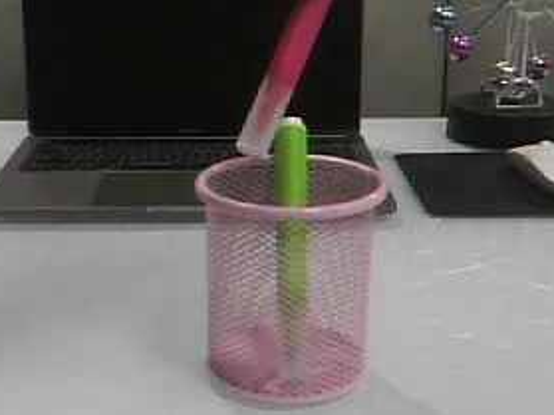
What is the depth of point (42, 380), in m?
0.49
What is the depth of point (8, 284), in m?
0.60
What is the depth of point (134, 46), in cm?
86.9
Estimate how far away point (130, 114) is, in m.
0.88
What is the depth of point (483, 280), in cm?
60.1
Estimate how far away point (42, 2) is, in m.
0.86
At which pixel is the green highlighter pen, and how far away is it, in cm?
(290, 139), 48.3 cm
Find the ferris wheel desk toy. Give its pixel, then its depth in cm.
(489, 10), 112.3 cm
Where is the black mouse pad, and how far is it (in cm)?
(533, 179), 73.8 cm
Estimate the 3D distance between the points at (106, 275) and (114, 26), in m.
0.34
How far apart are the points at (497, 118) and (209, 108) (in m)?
0.26
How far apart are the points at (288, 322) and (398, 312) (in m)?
0.14
